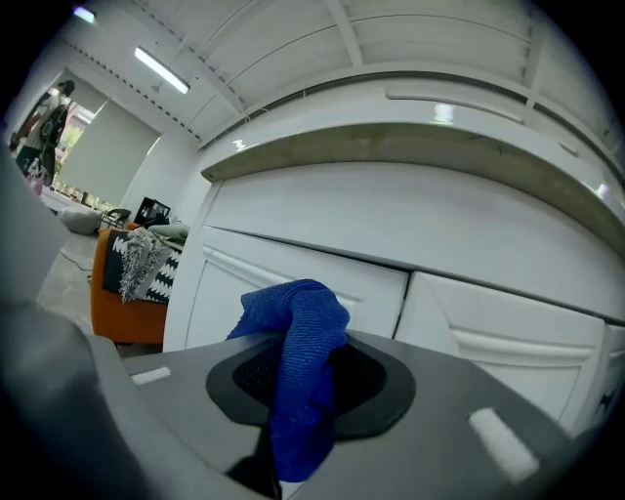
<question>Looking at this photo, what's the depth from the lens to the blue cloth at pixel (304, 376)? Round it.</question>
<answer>6 cm</answer>
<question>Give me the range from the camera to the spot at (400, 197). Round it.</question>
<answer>10 cm</answer>
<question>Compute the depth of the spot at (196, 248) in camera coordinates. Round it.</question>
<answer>20 cm</answer>
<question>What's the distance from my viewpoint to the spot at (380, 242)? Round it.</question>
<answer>10 cm</answer>
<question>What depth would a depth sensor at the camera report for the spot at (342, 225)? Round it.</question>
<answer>11 cm</answer>
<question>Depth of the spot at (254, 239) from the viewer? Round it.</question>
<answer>15 cm</answer>
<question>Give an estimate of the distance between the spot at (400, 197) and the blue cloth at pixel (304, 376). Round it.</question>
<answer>14 cm</answer>
